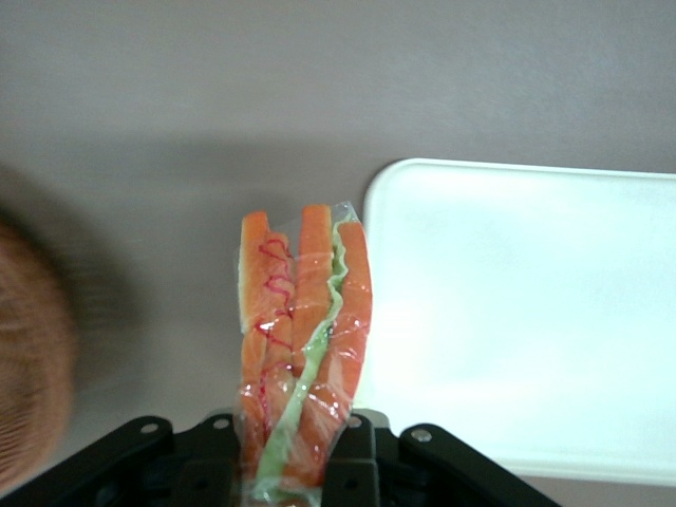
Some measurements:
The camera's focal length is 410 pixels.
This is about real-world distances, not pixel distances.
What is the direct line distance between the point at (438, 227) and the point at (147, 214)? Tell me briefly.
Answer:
About 220 millimetres, straight-line.
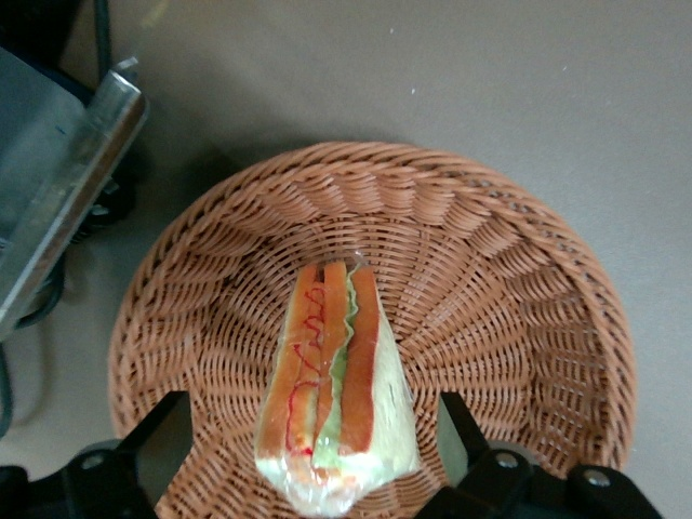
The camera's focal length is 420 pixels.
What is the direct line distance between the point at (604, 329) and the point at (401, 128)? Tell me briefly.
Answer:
About 158 millimetres, straight-line.
